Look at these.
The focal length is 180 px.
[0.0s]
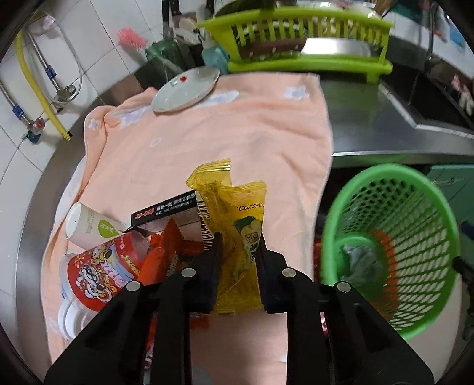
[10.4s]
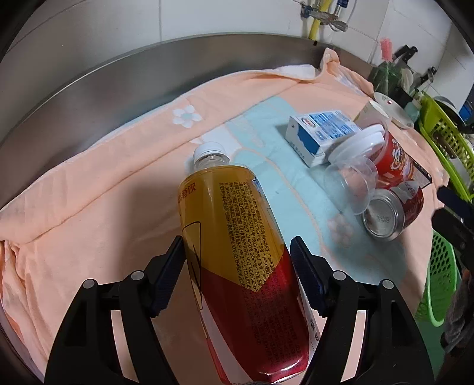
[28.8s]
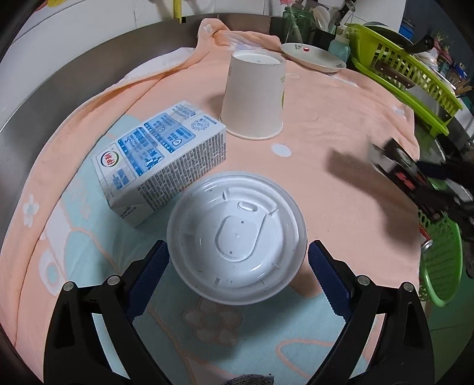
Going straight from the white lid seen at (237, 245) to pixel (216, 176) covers 5.4 cm.
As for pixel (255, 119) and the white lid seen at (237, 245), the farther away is pixel (255, 119).
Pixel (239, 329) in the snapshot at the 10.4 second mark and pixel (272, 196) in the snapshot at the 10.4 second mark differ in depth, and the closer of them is pixel (239, 329) in the snapshot at the 10.4 second mark.
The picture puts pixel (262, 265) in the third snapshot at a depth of 11.8 cm.
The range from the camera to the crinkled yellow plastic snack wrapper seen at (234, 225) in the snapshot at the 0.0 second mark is 11.6 cm.
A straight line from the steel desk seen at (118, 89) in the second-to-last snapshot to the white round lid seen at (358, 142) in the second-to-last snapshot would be 30.6 cm long.
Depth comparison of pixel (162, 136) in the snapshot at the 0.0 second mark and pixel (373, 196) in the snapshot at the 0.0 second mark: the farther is pixel (162, 136) in the snapshot at the 0.0 second mark.
